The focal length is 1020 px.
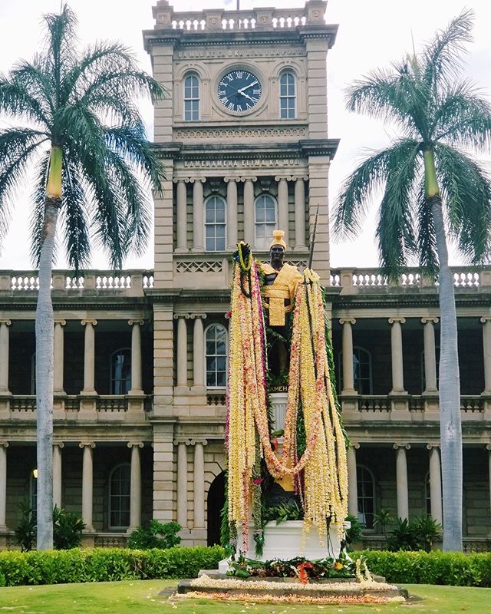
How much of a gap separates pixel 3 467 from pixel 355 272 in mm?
13172

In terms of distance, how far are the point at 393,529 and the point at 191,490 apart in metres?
6.39

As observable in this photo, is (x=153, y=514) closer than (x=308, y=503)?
No

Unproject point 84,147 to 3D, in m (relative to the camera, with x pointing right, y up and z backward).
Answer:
(-3.69, 3.66, -23.33)

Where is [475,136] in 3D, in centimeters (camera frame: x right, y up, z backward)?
(556, 413, -2459)

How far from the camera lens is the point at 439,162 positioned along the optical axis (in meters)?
24.6

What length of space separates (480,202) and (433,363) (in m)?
9.72

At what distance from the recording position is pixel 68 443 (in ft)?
109

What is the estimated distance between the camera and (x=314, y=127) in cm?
3362

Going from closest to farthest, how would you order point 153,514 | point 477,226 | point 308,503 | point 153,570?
point 308,503 → point 153,570 → point 477,226 → point 153,514

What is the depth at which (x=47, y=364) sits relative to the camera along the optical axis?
22812mm

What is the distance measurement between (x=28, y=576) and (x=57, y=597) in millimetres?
3364

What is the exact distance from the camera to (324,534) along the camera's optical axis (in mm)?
15062

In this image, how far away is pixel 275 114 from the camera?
112 ft

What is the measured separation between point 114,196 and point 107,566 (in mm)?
9167

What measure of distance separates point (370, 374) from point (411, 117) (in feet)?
41.4

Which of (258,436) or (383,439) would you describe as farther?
(383,439)

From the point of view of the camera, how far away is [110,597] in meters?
14.4

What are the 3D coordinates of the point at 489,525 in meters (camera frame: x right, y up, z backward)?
(8.04, -7.19, -33.44)

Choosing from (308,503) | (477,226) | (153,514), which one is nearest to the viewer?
(308,503)

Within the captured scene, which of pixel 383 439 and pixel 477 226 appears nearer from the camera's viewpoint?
pixel 477 226

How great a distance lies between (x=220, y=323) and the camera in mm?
32719

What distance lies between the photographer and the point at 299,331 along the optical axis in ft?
52.3
